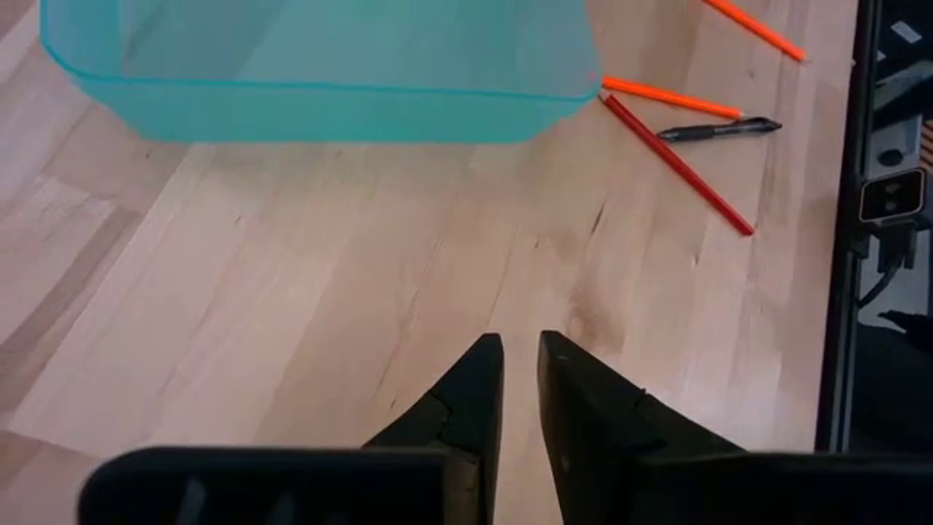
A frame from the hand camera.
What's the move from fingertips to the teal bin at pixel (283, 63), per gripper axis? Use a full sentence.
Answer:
In the tool frame, the teal bin is offset from the fingertips by 122mm left, 74mm up and 205mm forward.
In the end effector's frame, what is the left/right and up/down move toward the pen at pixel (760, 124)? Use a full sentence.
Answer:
In the end effector's frame, pointing the fingers straight at the pen at pixel (760, 124) calls for a shift of 241mm right and 33mm up.
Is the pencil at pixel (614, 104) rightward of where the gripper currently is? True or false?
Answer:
True.
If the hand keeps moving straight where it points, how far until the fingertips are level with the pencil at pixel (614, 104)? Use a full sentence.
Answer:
Projected onto the approach axis, the distance from the fingertips to the pencil at pixel (614, 104) comes to 280mm.
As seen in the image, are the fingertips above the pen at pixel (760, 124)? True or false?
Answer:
False.
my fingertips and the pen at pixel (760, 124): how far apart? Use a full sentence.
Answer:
The distance separating the pen at pixel (760, 124) from the fingertips is 410mm.
